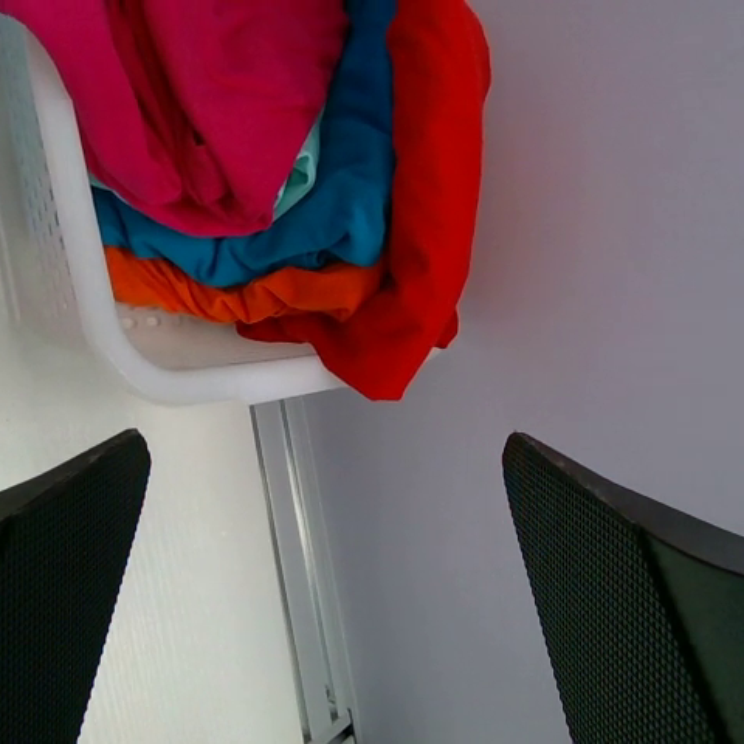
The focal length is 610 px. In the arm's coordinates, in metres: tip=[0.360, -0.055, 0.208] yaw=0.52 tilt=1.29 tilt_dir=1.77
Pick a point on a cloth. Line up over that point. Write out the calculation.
Cloth: pixel (197, 96)
Where the gripper would land: (16, 487)
Offset right in the picture ≈ 0.001 m
Offset up in the picture ≈ 0.143 m
Picture right, in the arm's axes = (cos(yaw), sin(yaw)) = (cos(0.52), sin(0.52)) = (0.868, 0.497)
Picture up, in the arm's axes = (-sin(yaw), cos(yaw)) = (-0.497, 0.868)
Move = offset right × picture right + offset up × picture up = 0.001 × (0.868, 0.497) + 0.143 × (-0.497, 0.868) = (-0.070, 0.125) m
Goal = tip + move = (0.360, -0.055) + (-0.070, 0.125) = (0.290, 0.070) m
Distance to move = √((-0.070)² + 0.125²) = 0.143 m
Lined up before the move (within 0.02 m)? 0.143 ≥ 0.02, so no
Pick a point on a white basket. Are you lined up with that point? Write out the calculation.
White basket: pixel (155, 363)
Where the gripper would land: (16, 487)
Offset right in the picture ≈ 0.005 m
Offset up in the picture ≈ 0.040 m
Picture right, in the arm's axes = (cos(yaw), sin(yaw)) = (cos(0.52), sin(0.52)) = (0.868, 0.497)
Picture up, in the arm's axes = (-sin(yaw), cos(yaw)) = (-0.497, 0.868)
Move = offset right × picture right + offset up × picture up = 0.005 × (0.868, 0.497) + 0.040 × (-0.497, 0.868) = (-0.016, 0.037) m
Goal = tip + move = (0.360, -0.055) + (-0.016, 0.037) = (0.344, -0.018) m
Distance to move = √((-0.016)² + 0.037²) = 0.040 m
Lined up (within 0.02 m)? 0.040 ≥ 0.02, so no
